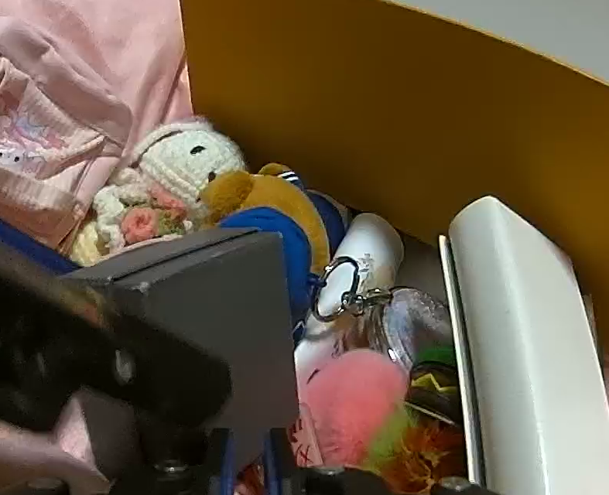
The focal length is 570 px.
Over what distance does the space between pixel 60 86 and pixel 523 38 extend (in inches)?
12.04

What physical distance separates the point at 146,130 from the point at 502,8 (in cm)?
26.3

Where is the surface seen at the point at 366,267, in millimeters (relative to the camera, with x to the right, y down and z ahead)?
(27, 8, 244)

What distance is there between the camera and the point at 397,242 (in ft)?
0.867

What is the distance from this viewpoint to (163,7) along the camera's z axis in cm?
30.8

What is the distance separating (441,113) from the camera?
22.3 centimetres

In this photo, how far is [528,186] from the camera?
21.7cm

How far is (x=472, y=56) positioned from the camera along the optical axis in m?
0.200

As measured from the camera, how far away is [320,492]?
87mm

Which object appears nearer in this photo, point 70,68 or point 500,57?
point 500,57

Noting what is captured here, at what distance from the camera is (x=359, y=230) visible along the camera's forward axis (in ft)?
0.848

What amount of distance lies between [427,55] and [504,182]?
2.35 inches

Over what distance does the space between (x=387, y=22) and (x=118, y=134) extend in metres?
0.131

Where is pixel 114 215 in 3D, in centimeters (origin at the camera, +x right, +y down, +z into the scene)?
(-7.9, -1.4, 23.1)

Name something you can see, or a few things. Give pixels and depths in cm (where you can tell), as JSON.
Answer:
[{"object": "pink pompom", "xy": [351, 395], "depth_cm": 20.0}, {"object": "white case", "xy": [529, 356]}, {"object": "small white bottle", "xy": [367, 256], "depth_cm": 24.8}]

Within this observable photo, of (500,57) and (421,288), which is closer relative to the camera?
(500,57)

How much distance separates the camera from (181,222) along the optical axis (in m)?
0.242

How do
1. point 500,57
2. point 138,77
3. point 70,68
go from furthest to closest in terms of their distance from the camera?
point 138,77
point 70,68
point 500,57
